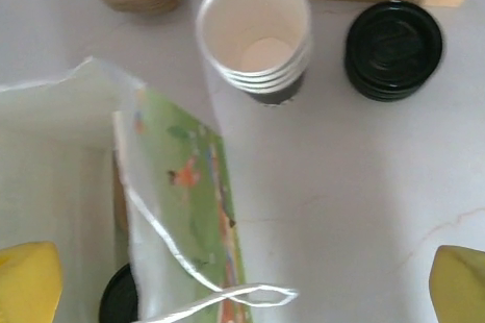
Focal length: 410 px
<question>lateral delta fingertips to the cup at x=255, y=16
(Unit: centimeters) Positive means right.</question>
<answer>0.9</answer>
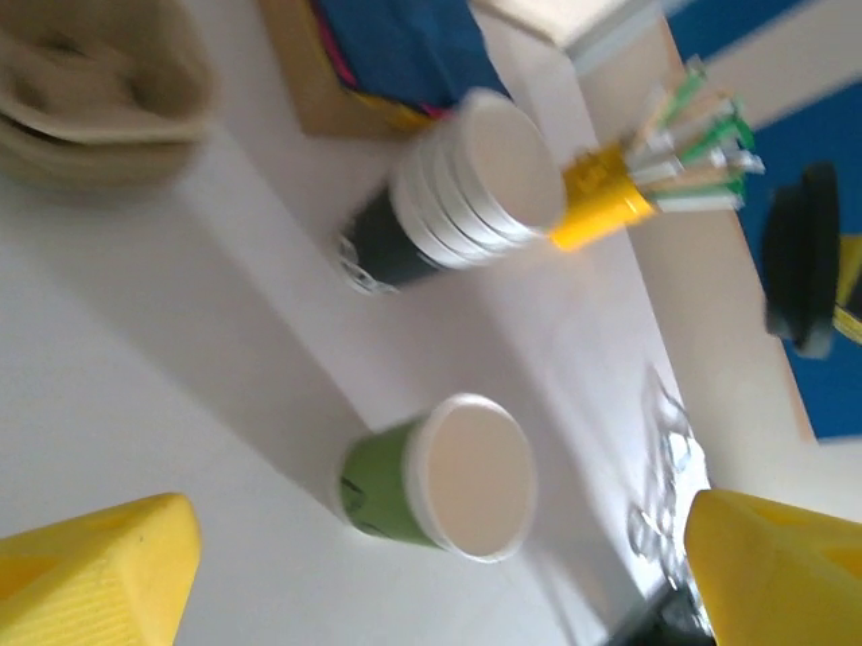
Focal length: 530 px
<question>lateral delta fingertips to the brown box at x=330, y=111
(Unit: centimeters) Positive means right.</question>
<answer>-7.9</answer>
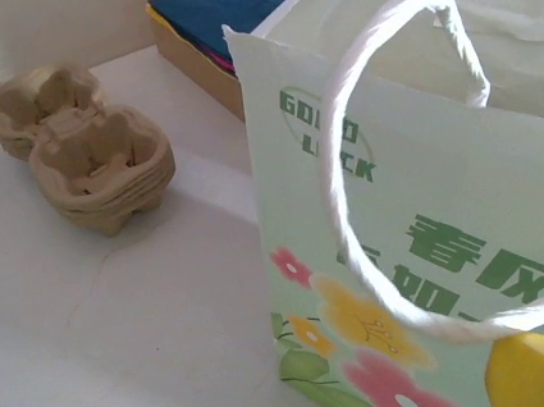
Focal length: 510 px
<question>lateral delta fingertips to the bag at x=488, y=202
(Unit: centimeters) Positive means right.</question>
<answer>6.3</answer>
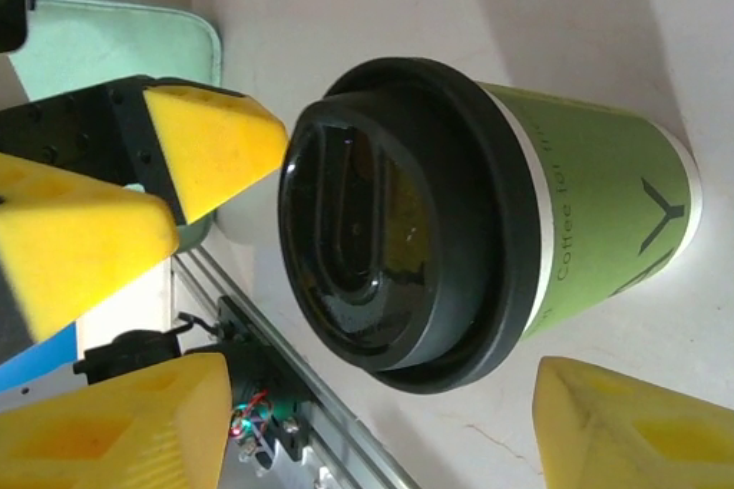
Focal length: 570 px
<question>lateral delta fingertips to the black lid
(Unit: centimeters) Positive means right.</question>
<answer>0.6</answer>
